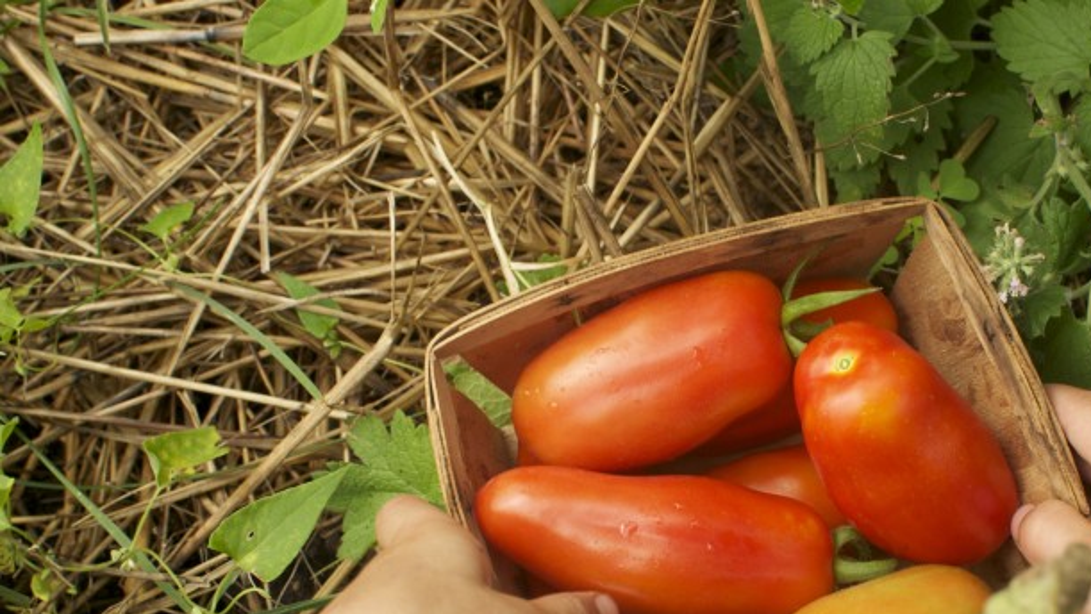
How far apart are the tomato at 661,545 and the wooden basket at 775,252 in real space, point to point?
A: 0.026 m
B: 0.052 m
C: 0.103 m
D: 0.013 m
C
